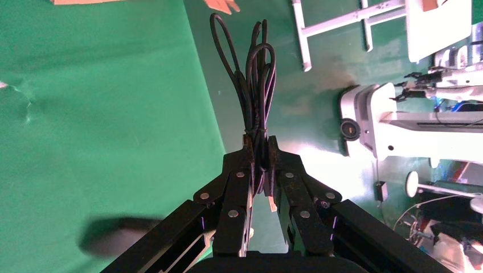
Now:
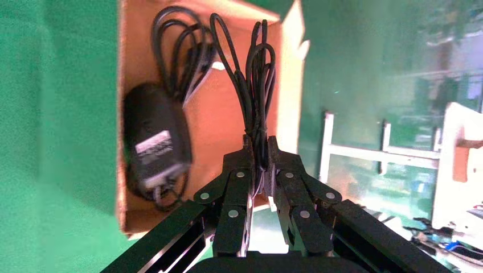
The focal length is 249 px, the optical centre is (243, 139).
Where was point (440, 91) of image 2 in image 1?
out of view
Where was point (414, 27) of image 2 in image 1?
out of view
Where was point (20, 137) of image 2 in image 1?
out of view
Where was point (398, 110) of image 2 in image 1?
out of view
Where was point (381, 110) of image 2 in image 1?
out of view
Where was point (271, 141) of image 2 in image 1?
on the gripper
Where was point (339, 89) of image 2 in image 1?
out of view
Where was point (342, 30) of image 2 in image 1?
out of view
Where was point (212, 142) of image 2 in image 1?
out of view
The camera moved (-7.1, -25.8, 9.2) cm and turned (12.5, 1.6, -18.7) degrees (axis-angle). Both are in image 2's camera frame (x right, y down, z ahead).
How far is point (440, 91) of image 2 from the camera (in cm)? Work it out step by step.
In image 1: out of view, so can't triangulate
Estimated depth: about 260.4 cm
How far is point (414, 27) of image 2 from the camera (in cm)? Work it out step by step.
In image 1: out of view, so can't triangulate
Estimated depth: about 214.5 cm
